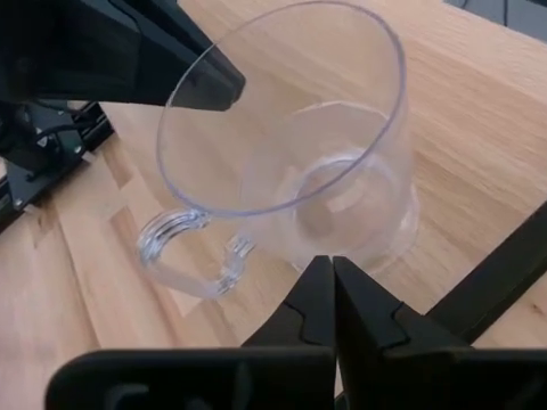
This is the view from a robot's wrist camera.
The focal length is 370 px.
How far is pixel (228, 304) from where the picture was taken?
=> Maybe 346 millimeters.
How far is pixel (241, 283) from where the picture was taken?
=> Maybe 351 millimeters.
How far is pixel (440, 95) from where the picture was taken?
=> Maybe 175 millimeters.
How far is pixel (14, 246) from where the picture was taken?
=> Maybe 521 millimeters.
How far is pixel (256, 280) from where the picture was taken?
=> Maybe 344 millimeters.
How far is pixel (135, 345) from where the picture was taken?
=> Maybe 371 millimeters.
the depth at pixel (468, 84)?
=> It's about 171 millimeters away.
